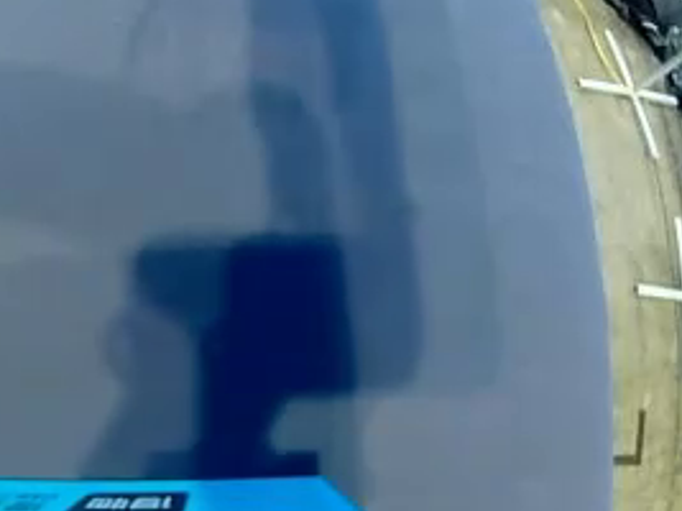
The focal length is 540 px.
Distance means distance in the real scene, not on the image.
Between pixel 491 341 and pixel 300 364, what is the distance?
135 millimetres

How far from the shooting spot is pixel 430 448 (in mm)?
335

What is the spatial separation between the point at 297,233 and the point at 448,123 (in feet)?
0.487

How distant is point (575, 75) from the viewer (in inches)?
57.46

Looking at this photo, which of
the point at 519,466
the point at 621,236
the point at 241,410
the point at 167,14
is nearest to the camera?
the point at 241,410

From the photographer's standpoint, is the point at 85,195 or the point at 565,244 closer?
the point at 85,195

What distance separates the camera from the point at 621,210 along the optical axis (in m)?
1.380

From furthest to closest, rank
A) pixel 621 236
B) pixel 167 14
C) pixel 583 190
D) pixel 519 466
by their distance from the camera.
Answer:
1. pixel 621 236
2. pixel 583 190
3. pixel 167 14
4. pixel 519 466

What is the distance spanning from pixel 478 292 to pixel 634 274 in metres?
1.212

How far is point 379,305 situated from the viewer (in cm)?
35.1

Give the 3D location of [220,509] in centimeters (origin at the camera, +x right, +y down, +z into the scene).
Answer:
(-5.4, 11.6, 22.4)

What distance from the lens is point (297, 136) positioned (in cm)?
37.0

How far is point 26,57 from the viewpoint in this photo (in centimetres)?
34.7

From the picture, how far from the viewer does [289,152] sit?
366 millimetres

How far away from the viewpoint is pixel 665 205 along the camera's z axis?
1441mm

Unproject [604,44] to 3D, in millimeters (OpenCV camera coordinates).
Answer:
(870, -723, 1538)

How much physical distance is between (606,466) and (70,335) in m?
0.399

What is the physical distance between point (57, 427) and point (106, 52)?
27.2 cm

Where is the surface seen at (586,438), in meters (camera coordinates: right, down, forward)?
(0.190, 0.127, 0.363)

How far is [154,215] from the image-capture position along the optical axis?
0.336 metres

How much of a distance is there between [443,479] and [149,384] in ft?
0.659

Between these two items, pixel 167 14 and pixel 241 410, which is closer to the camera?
pixel 241 410

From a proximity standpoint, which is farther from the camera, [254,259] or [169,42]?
[169,42]
